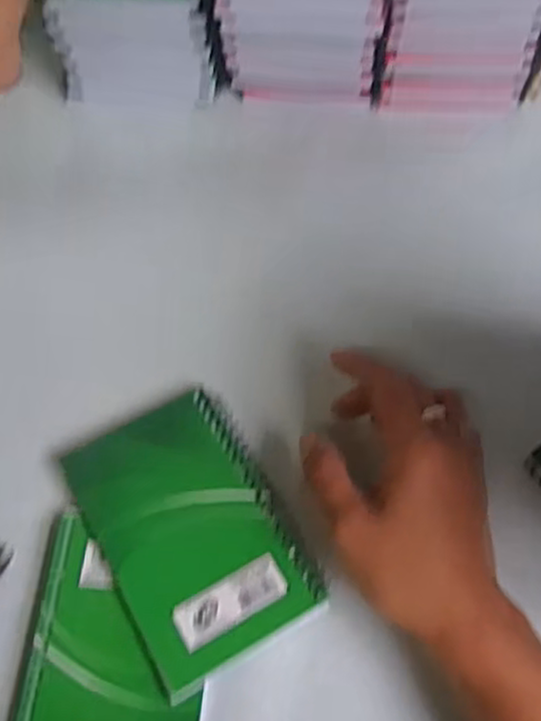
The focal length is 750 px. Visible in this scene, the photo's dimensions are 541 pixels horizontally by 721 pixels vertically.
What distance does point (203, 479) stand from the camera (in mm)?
372

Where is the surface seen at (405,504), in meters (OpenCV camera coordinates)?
(0.058, 0.062, 0.312)

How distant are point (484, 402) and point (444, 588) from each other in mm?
112

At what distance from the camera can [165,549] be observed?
1.169ft

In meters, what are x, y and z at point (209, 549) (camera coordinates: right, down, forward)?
(-0.028, 0.090, 0.356)

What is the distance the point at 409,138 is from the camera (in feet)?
1.566

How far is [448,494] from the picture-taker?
1.046ft

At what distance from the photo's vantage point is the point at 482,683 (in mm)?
286

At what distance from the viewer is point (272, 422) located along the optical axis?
1.296 feet

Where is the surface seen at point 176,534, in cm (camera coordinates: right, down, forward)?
(-4.3, 8.4, 36.0)

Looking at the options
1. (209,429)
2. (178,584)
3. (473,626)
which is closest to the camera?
(473,626)

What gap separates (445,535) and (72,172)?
315mm

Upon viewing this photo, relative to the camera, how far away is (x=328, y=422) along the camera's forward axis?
385 mm

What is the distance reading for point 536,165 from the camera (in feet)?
1.533

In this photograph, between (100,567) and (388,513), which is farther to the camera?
(100,567)

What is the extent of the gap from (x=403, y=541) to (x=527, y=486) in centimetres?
8.8

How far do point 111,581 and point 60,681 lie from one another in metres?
0.047

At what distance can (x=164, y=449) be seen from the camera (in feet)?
1.245

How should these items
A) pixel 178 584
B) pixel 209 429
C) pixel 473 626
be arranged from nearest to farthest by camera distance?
1. pixel 473 626
2. pixel 178 584
3. pixel 209 429

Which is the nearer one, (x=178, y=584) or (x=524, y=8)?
(x=178, y=584)

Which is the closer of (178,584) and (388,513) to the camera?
(388,513)

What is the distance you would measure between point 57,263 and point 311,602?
0.783 ft
